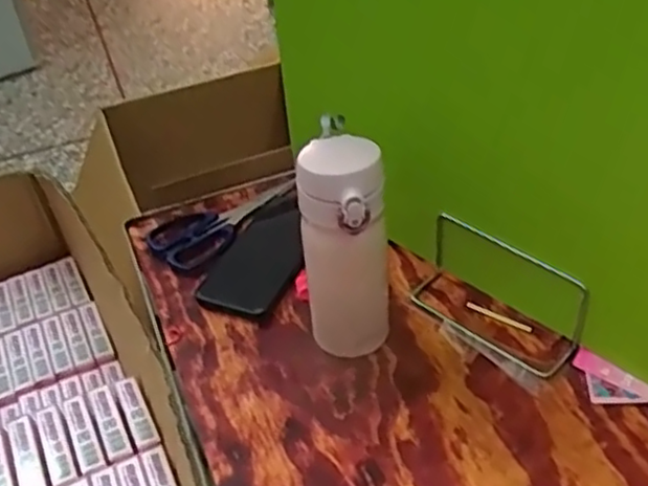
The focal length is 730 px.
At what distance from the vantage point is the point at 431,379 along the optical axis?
60.8 centimetres

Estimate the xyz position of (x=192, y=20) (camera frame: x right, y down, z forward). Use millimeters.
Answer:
(-397, -671, 2220)

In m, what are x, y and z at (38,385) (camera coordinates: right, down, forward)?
(-0.302, 0.151, 0.783)

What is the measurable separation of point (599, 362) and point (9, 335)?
62.9 centimetres

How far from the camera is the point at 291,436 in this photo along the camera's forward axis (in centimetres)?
58.0

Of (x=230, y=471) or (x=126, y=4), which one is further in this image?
(x=126, y=4)

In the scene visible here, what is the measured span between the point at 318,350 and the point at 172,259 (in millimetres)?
186

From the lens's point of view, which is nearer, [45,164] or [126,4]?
[45,164]

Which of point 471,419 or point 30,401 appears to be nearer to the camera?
point 471,419

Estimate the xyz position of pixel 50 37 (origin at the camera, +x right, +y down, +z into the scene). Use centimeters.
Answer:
(-71.3, -53.7, 193.2)

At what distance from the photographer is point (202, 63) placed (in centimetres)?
213.2

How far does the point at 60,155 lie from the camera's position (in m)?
1.81

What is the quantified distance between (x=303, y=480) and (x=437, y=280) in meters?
0.23

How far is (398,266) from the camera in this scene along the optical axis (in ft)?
2.31

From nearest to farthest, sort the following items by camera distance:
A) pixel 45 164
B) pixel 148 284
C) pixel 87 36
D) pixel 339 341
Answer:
pixel 339 341, pixel 148 284, pixel 45 164, pixel 87 36

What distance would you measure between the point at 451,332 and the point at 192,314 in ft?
0.78

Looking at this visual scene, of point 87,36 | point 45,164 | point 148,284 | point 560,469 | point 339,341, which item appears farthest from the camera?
point 87,36

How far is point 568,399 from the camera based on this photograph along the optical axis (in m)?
0.58

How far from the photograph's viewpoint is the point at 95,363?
80.1cm

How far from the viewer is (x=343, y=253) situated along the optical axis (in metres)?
0.56

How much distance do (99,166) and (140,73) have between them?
104.9 cm

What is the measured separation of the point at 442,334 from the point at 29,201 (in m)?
0.52

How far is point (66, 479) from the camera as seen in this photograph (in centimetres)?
63.5
